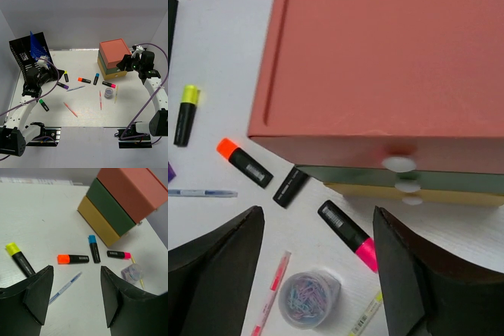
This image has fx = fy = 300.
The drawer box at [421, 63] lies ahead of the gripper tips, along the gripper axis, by 2.7 inches.
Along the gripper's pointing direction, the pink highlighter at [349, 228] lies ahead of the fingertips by 4.1 inches.
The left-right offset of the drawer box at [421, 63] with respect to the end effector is 2.2 inches right.
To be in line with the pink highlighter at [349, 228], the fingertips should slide 1.1 inches right.
